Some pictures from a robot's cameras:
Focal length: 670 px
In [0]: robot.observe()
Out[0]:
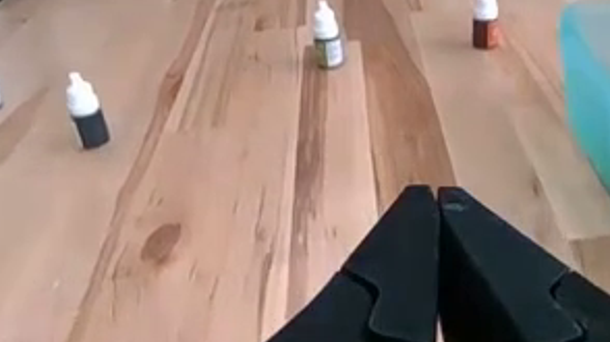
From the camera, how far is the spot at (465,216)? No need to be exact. Approx. 0.09 m
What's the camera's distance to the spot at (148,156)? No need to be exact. Approx. 0.43 m
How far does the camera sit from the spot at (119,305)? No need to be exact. Approx. 0.32 m
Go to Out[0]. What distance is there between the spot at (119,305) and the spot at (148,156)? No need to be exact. Approx. 0.12 m
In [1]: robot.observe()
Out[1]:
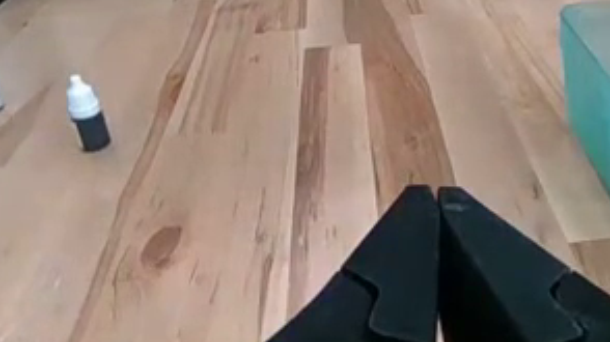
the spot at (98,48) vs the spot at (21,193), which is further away The spot at (98,48)
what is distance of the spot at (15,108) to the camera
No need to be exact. Approx. 0.51 m
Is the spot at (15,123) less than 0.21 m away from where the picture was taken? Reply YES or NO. NO
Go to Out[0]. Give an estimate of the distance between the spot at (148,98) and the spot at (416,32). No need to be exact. Approx. 0.21 m
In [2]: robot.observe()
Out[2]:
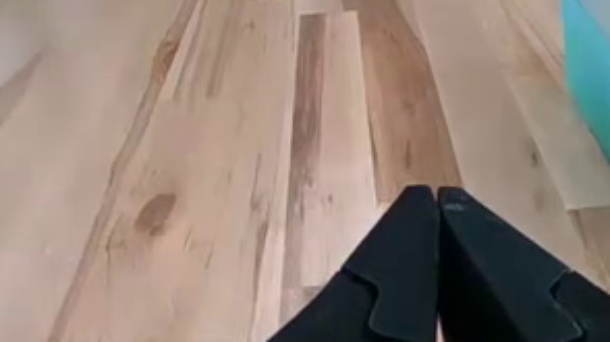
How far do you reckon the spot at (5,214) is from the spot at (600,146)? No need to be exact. Approx. 0.31 m
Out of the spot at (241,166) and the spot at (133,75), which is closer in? The spot at (241,166)
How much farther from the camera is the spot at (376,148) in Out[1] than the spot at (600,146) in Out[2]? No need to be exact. 0.06 m
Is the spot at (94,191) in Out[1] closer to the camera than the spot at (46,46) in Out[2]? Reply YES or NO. YES
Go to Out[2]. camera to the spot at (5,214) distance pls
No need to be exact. Approx. 0.37 m
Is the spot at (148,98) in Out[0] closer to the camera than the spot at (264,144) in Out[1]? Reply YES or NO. NO
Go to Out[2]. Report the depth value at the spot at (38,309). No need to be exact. Approx. 0.31 m
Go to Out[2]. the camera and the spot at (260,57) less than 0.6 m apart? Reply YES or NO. YES
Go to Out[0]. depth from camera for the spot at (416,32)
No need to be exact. Approx. 0.53 m
